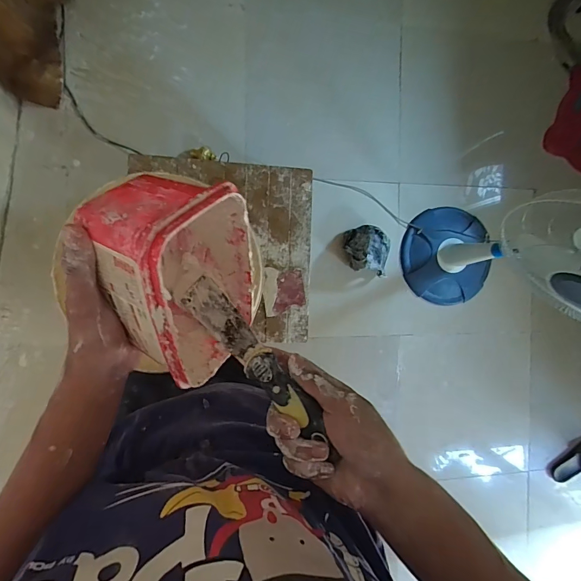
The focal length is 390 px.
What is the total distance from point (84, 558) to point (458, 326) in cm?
161.8

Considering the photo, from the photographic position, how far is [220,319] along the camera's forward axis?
35.8 centimetres

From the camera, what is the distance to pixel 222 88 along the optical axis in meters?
1.415

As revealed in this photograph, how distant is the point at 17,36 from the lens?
1.223 m

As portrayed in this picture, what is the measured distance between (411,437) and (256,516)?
1.653 meters

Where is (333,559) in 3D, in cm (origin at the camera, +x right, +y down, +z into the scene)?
(2.9, 18.3, 26.4)

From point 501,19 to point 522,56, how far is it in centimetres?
17.4

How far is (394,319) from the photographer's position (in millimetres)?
1569

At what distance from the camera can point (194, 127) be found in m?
1.399

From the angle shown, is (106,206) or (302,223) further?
(302,223)

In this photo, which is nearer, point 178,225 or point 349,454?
point 178,225

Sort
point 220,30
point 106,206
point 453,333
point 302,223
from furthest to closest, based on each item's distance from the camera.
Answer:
point 453,333, point 220,30, point 302,223, point 106,206

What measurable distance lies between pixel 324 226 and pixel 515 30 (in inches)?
45.76

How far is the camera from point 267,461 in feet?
1.275

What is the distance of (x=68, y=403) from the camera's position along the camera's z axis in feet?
1.004

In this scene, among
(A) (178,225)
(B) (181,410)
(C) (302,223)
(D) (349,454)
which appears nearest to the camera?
(A) (178,225)

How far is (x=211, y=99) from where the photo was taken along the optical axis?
4.621 feet

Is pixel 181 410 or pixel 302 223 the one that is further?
pixel 302 223

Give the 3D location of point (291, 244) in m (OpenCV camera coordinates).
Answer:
(0.004, -0.119, 1.000)

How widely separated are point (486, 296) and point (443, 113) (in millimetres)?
939

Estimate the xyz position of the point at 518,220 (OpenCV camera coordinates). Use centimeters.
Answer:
(53.5, -16.5, 90.9)

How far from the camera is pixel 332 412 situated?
1.026 feet

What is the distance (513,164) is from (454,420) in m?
1.162
